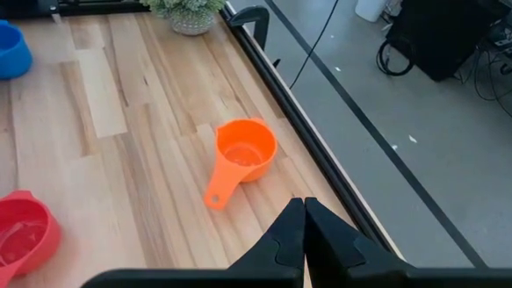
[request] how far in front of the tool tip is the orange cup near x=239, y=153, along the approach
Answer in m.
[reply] 0.319m.
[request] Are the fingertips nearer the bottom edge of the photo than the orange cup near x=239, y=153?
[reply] Yes.
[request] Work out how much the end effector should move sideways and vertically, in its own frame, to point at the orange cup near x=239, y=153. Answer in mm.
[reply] 71mm to the left and 89mm down.
